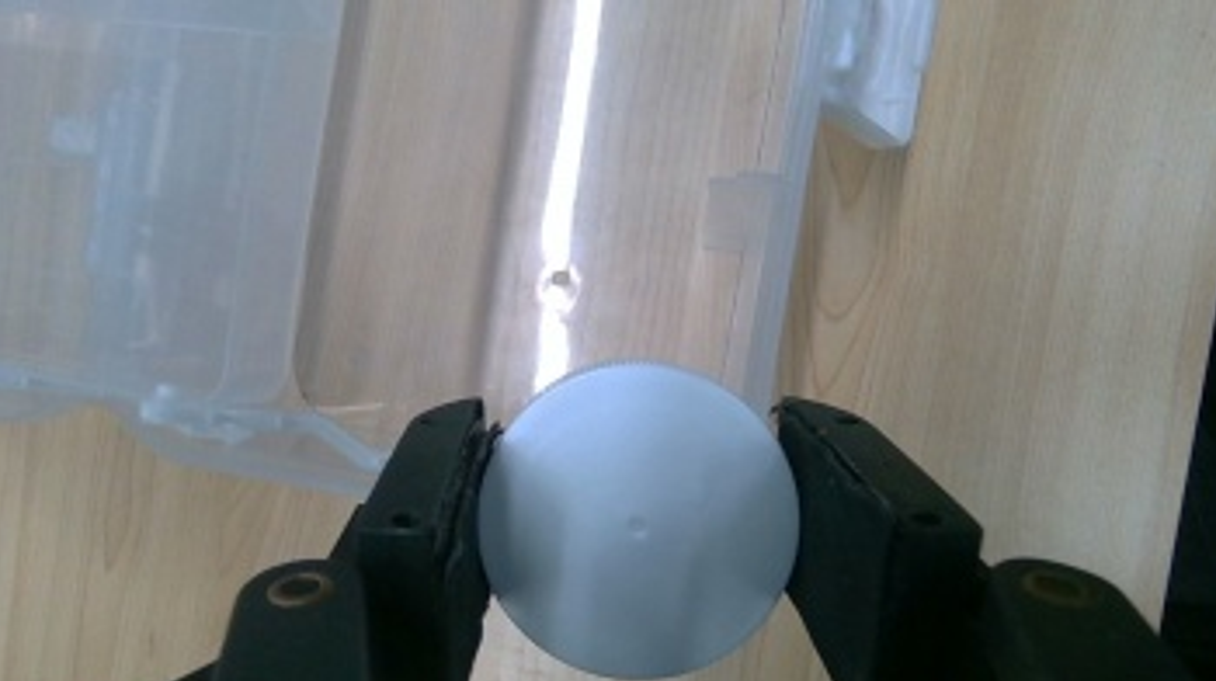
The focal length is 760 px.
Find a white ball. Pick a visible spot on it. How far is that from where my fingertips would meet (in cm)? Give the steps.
Where the fingertips would meet: at (620, 467), depth ≈ 11.4 cm
White ball: at (637, 515), depth ≈ 8.9 cm
Ahead = object depth - fingertip depth = 8.9 - 11.4 = -2.5 cm
Right of the fingertips ≈ 0.0 cm
Down from the fingertips ≈ 0.4 cm
Total distance = √(ahead² + right² + down²) = √((-2.5)² + 0.0² + 0.4²) = 2.5 cm
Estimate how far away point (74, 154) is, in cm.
32.7
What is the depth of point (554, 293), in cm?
29.7
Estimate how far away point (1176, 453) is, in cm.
26.3
